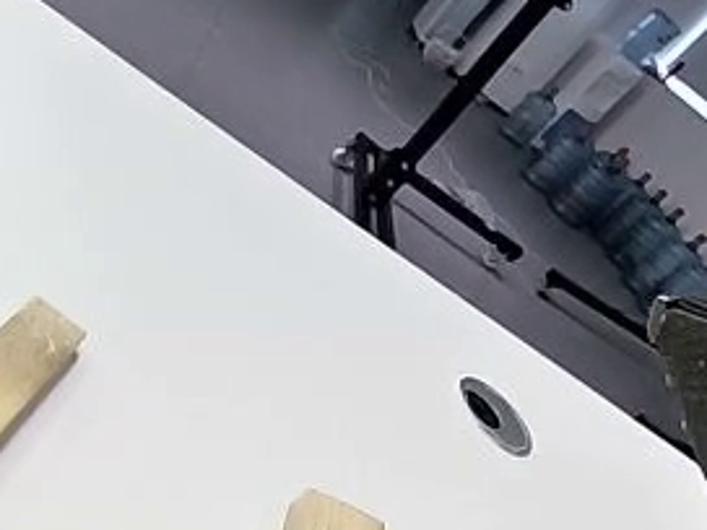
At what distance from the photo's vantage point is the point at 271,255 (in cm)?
46.0

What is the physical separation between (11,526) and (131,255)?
0.160 meters

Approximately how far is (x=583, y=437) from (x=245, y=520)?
13.44 inches

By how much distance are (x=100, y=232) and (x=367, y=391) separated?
163 mm

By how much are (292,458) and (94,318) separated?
10.4 centimetres

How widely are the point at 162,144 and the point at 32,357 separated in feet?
0.762

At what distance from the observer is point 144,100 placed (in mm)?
498

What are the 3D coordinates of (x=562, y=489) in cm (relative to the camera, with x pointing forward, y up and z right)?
(49.1, -13.5, 12.5)

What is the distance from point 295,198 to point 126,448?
284mm

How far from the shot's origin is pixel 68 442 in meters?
0.265

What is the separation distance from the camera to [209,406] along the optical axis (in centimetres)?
32.9

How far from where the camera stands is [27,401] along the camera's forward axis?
0.827 feet

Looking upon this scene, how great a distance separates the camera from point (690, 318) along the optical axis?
3.71 inches

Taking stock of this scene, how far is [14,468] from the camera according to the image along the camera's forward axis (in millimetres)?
244

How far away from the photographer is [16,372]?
10.04 inches

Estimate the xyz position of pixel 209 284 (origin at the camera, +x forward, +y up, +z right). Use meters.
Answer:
(0.396, -0.010, -0.074)

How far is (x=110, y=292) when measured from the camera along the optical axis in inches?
13.40

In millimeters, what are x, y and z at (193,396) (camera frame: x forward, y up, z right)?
(328, -55, -68)
